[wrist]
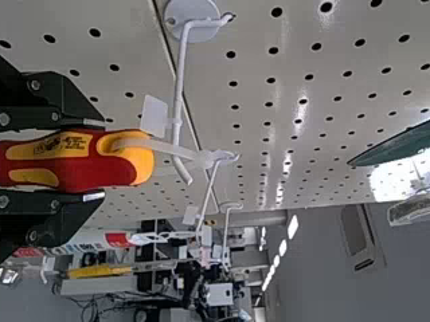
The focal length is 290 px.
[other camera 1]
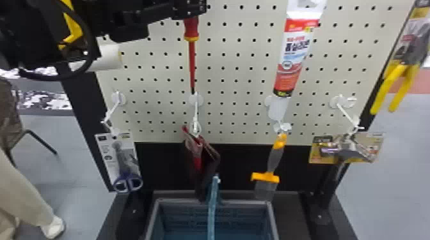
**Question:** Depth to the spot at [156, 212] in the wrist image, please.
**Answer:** 19.4 inches

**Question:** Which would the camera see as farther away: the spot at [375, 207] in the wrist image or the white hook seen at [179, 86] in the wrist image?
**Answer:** the spot at [375, 207] in the wrist image

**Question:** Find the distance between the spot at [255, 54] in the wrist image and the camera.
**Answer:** 7.9 inches

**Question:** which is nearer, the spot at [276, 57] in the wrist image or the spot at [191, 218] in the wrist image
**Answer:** the spot at [276, 57] in the wrist image

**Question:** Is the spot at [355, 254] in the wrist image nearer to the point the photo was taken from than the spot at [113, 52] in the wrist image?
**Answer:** no

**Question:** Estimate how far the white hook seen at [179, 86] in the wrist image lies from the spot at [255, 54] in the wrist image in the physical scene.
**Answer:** 2.9 inches

